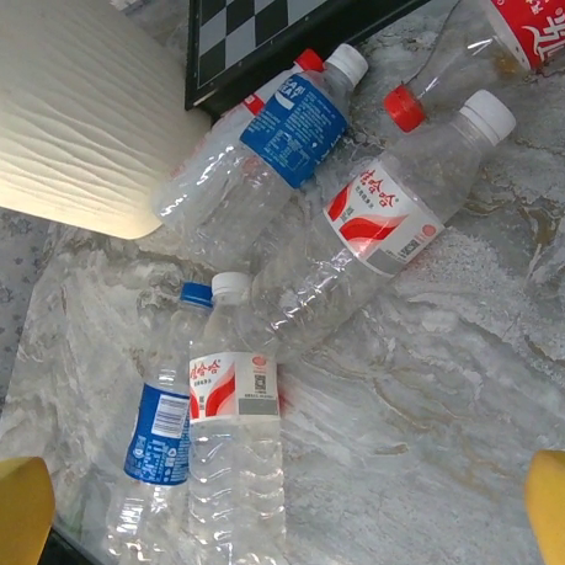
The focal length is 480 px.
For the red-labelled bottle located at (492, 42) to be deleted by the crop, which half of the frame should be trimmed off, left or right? Right.
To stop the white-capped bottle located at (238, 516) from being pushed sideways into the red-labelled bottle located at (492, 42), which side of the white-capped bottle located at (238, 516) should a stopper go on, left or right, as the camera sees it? Right.
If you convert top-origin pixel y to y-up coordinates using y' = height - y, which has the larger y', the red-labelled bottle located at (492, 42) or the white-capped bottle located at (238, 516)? The red-labelled bottle.
